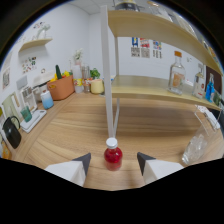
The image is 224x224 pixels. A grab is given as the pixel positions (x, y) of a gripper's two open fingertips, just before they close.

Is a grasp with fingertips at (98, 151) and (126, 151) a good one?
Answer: Yes

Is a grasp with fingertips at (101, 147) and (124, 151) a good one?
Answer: Yes

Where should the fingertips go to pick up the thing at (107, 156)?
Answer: [[96, 155], [129, 149]]

